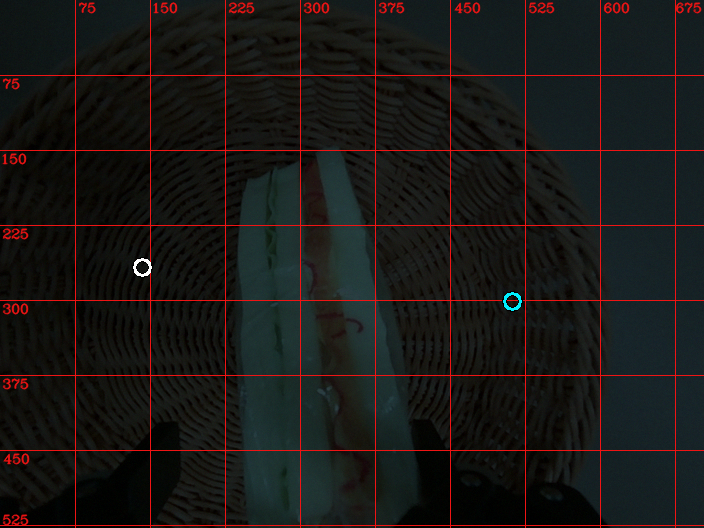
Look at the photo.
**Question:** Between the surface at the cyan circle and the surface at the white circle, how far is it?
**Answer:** The distance is about 7.4 inches.

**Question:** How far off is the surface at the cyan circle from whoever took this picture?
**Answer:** Somewhere near 8.3 inches.

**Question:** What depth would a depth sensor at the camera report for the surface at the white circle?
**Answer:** Approximately 8.7 inches.

